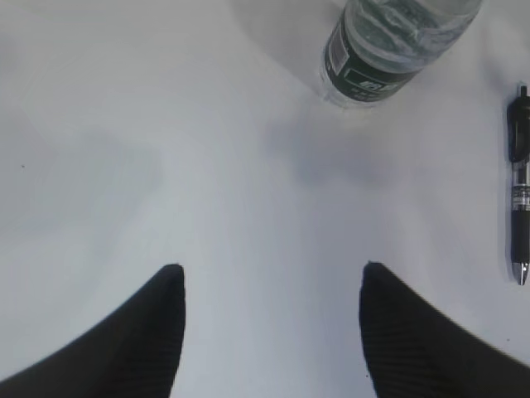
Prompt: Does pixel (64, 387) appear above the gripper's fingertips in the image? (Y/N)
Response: N

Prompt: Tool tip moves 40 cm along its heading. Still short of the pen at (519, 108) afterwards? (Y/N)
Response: N

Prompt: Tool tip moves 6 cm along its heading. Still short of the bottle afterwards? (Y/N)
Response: Y

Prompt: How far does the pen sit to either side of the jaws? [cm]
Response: right: 18 cm

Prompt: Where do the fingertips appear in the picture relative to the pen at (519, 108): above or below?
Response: below

